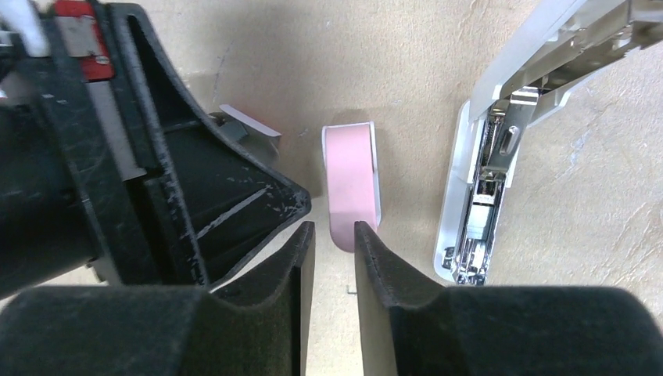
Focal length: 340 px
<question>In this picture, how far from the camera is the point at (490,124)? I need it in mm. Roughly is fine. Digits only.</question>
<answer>150</answer>
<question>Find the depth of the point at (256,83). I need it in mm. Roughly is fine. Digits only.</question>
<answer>191</answer>
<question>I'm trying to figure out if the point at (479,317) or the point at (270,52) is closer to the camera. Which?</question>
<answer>point at (479,317)</answer>
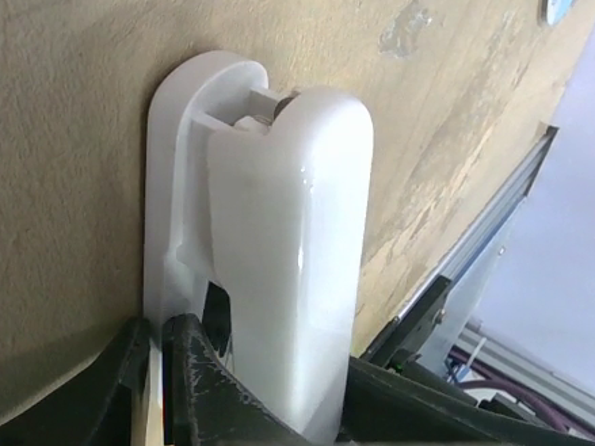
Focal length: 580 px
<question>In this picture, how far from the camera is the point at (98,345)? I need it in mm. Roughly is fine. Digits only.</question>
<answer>137</answer>
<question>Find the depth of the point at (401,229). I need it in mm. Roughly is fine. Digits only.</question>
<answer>326</answer>
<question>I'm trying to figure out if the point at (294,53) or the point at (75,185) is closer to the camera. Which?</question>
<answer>point at (75,185)</answer>
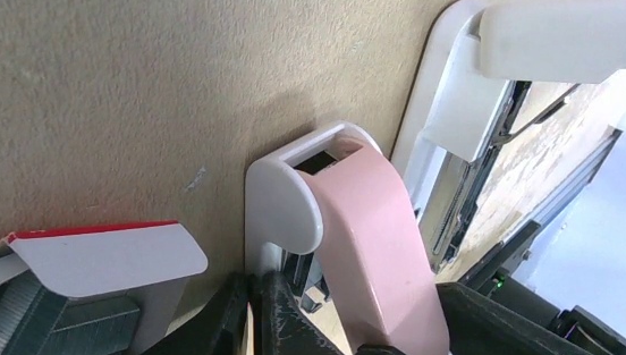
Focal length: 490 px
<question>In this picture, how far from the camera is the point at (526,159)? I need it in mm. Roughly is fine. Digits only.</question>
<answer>348</answer>
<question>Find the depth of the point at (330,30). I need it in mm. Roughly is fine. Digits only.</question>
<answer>120</answer>
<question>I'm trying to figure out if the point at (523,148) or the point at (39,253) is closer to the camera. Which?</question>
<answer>point at (39,253)</answer>
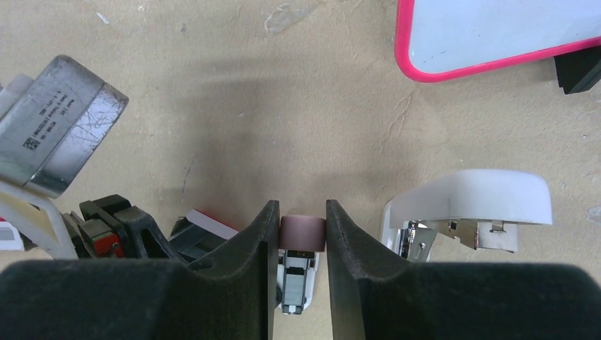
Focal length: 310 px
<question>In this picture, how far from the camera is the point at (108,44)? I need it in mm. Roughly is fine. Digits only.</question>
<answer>197</answer>
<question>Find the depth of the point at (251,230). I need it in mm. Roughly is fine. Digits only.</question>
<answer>102</answer>
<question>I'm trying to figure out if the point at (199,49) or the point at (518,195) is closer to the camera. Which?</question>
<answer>point at (518,195)</answer>
